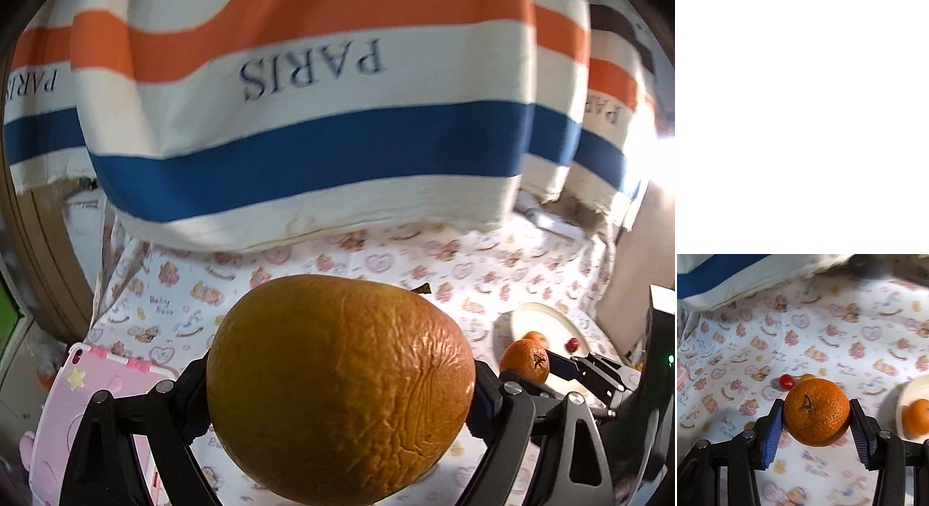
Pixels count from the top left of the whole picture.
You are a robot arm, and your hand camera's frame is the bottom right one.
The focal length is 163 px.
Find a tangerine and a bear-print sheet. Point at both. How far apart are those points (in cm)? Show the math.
Tangerine: pixel (816, 411), depth: about 9.6 cm
Bear-print sheet: pixel (870, 330), depth: about 26.7 cm
Gap in the image plane: about 12.3 cm
Depth gap = 26.7 - 9.6 = 17.1 cm
Straight-line distance = sqrt(gap in the image plane^2 + depth gap^2) = sqrt(12.3^2 + 17.1^2) = 21.1 cm
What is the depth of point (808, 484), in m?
0.142
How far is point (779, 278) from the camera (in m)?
0.191
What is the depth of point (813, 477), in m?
0.149
